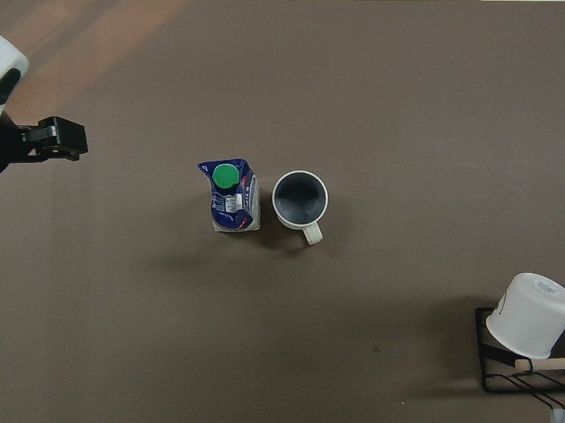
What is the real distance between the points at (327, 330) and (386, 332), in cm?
9.5
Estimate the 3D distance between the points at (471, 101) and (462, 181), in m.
0.140
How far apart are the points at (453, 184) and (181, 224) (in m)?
0.456
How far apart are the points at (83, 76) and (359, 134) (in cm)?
47.9
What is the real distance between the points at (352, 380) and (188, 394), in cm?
26.2
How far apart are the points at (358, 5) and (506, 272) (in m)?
0.512
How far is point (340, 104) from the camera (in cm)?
87.8
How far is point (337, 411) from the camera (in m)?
0.820
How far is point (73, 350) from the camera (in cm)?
83.1
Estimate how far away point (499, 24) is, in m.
0.889
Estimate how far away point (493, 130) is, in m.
0.876
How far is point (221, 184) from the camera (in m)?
0.673
